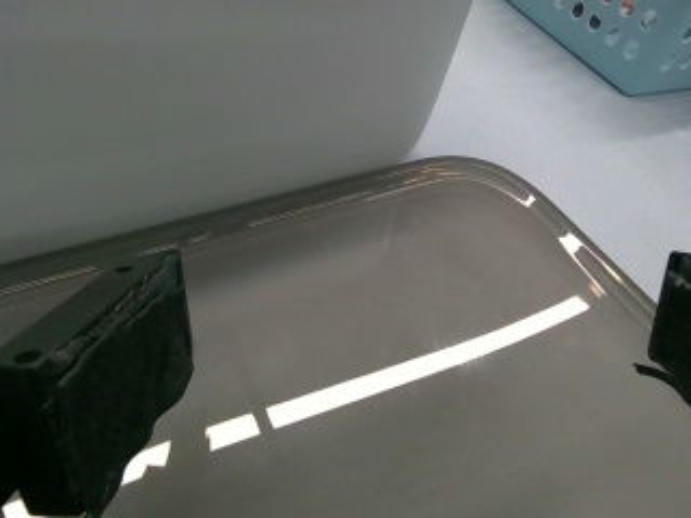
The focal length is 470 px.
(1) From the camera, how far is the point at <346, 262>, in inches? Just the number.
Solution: 5.9
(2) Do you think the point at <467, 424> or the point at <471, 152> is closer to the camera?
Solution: point at <467, 424>
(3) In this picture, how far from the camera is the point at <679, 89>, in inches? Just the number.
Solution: 10.4
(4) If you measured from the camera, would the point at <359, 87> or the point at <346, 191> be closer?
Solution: point at <359, 87>
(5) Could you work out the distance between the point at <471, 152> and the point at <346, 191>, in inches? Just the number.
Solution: 2.7
